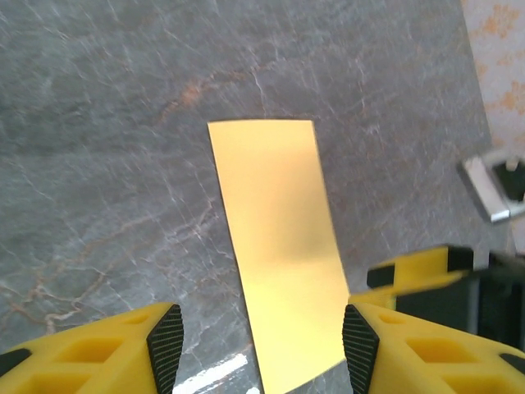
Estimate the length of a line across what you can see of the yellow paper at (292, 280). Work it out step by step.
Real size ≈ 20.1 cm
Edges: (258, 120), (313, 377)
Size in pixels = √((313 − 258)² + (377 − 120)²) = 263 px
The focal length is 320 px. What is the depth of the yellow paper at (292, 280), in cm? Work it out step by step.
Distance = focal length × real size ÷ size in pixels = 320 × 20.1 ÷ 263 = 24.5 cm
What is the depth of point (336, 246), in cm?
28.0
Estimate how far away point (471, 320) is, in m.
0.141
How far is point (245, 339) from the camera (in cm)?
21.4
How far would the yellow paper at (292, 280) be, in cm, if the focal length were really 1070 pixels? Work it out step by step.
Distance = focal length × real size ÷ size in pixels = 1070 × 20.1 ÷ 263 = 81.8 cm
